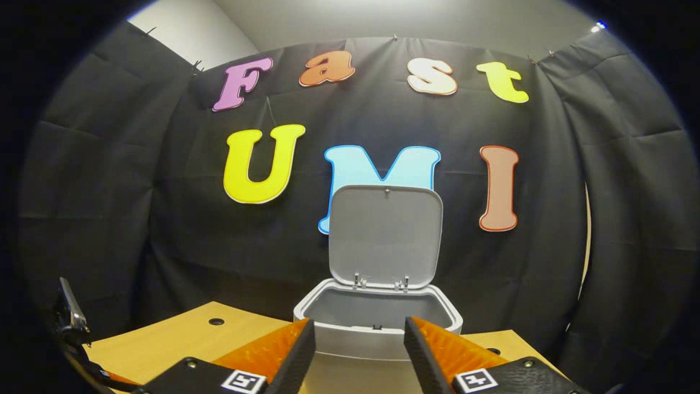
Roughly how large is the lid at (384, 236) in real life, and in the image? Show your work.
Actual span ~ 19.2 cm
Edges: (329, 234), (440, 239)
Apparent span = sqrt((440 - 329)**2 + (239 - 234)**2) = 111 px
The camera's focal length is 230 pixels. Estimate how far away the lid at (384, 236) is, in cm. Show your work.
Depth = focal length * actual span / apparent span = 230 * 19.2 / 111 = 39.8 cm
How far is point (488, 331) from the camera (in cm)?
64.0
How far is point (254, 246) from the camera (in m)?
0.677
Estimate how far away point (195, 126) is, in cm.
66.8
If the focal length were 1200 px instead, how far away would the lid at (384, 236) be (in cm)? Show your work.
Depth = focal length * actual span / apparent span = 1200 * 19.2 / 111 = 207.6 cm
